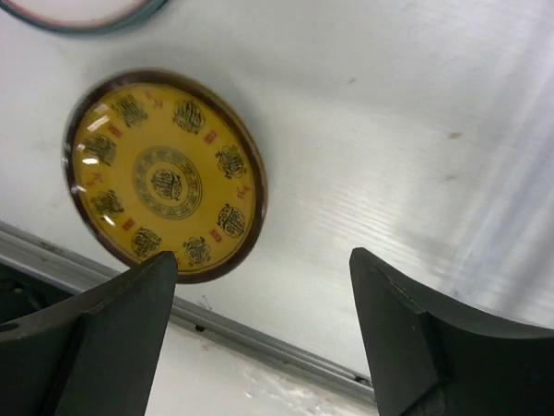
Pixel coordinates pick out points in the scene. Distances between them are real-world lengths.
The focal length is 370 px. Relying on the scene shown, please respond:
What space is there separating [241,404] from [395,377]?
0.998 ft

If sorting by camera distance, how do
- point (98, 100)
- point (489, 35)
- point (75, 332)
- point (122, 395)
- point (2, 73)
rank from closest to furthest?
point (75, 332), point (122, 395), point (489, 35), point (98, 100), point (2, 73)

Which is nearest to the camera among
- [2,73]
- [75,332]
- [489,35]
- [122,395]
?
[75,332]

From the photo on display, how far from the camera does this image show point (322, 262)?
0.907 feet

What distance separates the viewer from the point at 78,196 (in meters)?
0.272

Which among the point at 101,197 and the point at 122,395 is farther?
the point at 101,197

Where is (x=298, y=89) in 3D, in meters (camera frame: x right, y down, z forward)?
(0.013, -0.075, 0.231)

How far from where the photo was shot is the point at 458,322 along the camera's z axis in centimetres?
7.3

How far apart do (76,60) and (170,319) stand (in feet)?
0.744

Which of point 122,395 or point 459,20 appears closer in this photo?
point 122,395

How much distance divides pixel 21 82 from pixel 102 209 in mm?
111

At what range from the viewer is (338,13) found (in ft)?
0.689

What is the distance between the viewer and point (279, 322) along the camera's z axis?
30.8cm

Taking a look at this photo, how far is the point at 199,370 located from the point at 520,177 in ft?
1.016

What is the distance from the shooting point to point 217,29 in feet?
0.744

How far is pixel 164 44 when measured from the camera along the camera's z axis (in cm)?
23.7

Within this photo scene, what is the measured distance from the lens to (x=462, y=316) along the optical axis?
0.253ft

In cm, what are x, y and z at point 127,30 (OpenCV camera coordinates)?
(-9.9, -11.7, 23.8)

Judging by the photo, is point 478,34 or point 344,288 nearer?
point 478,34

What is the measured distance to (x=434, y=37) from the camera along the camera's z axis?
0.672 ft

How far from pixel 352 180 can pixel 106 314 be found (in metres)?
0.189

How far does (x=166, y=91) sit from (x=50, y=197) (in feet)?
0.517

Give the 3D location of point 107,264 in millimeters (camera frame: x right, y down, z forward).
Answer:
(-152, 50, 323)
